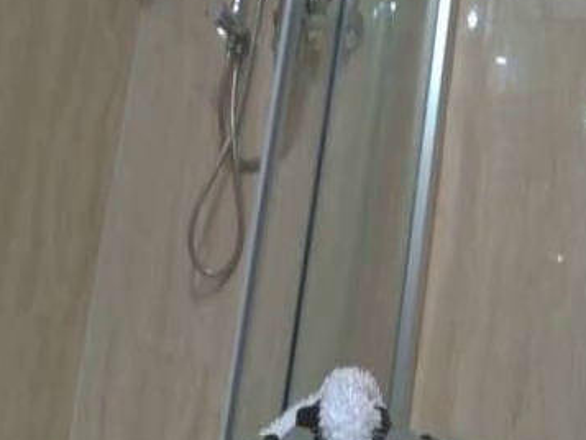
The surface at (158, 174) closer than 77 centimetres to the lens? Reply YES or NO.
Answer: NO
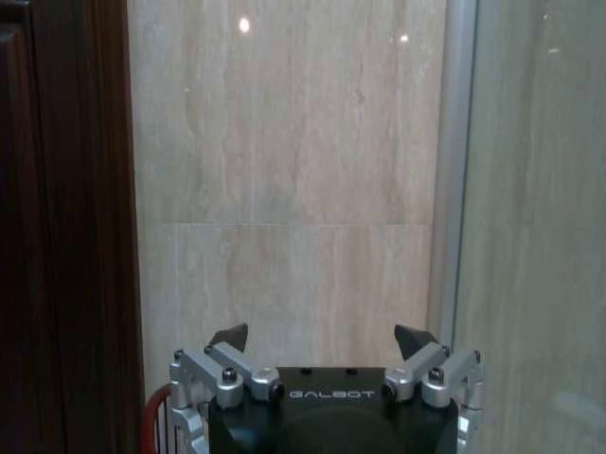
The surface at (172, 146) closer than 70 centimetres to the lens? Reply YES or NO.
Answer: YES
